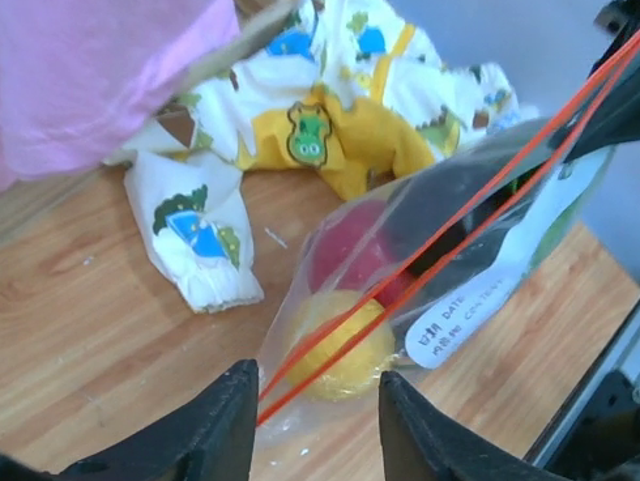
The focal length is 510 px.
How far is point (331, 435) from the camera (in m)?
0.402
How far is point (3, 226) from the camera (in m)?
0.352
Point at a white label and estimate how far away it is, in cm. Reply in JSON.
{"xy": [465, 309], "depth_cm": 22.9}
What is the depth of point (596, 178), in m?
0.242
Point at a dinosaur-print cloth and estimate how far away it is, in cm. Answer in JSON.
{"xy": [350, 97], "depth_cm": 46.5}
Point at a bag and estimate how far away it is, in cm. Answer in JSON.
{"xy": [410, 267], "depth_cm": 21.9}
